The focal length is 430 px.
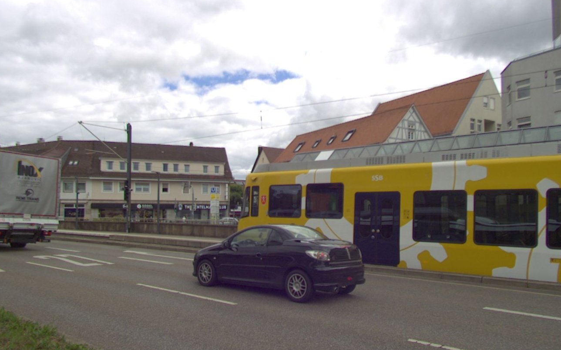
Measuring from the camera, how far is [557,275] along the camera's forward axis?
10.7 metres

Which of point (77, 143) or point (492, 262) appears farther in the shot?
point (77, 143)

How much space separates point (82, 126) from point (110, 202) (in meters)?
34.7

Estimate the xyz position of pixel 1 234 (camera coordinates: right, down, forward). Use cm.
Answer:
(-1011, 209, 1537)

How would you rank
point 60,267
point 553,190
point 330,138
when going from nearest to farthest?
point 553,190
point 60,267
point 330,138

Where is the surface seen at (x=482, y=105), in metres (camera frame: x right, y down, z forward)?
(22.11, -7.37, 48.83)

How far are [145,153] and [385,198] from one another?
57.4m

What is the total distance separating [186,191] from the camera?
6397 cm

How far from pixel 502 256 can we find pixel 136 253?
43.5ft

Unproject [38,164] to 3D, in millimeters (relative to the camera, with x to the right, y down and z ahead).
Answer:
(-9303, -386, 16471)

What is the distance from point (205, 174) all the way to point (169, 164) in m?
5.45

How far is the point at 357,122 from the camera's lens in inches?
1820

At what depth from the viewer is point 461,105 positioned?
48.4 m

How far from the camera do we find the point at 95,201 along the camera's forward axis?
59274 mm

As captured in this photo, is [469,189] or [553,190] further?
[469,189]

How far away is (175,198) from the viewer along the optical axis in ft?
207

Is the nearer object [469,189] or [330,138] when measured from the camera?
[469,189]

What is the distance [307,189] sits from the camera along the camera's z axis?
605 inches

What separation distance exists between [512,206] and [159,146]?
62.2 m

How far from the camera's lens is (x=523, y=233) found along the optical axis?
11.2 m

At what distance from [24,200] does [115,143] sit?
173ft

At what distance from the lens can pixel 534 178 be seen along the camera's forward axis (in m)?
11.2

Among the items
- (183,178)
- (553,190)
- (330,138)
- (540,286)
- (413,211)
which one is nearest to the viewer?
(540,286)
